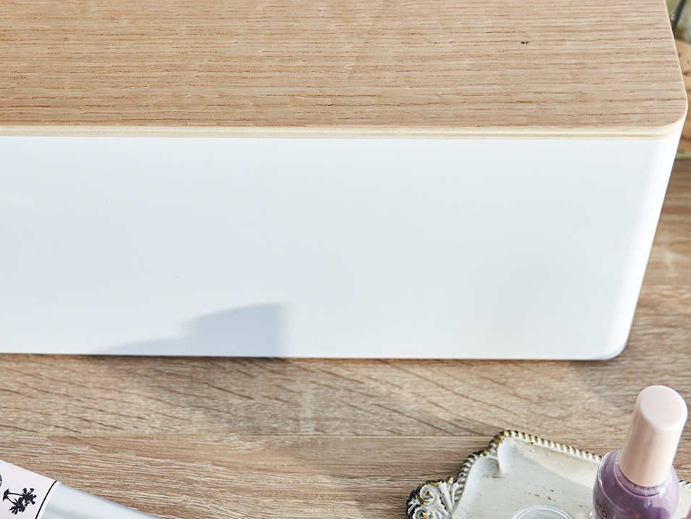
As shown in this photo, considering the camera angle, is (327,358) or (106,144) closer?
(106,144)

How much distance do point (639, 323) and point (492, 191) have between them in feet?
0.50

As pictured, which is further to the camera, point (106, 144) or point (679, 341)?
point (679, 341)

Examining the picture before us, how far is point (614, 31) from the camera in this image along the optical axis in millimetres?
644

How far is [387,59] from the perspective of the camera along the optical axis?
626mm

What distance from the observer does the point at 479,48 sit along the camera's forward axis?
633 mm

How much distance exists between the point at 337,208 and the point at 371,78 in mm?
62

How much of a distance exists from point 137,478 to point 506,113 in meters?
0.25

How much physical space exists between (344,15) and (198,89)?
0.08 meters

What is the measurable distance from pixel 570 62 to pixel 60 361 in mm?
297

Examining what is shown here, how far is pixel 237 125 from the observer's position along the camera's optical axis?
595 mm

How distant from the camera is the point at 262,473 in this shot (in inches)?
26.0

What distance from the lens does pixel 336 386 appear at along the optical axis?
27.4 inches

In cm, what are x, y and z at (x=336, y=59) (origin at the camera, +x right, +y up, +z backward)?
(0, 9, -62)

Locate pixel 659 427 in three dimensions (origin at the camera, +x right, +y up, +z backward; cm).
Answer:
(13, -7, -56)

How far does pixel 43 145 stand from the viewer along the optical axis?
600 millimetres

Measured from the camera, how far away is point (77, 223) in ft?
2.08

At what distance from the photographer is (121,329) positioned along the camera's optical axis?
2.26 ft

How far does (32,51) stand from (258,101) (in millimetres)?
110

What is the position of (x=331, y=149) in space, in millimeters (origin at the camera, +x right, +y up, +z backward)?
(-6, 49, -604)
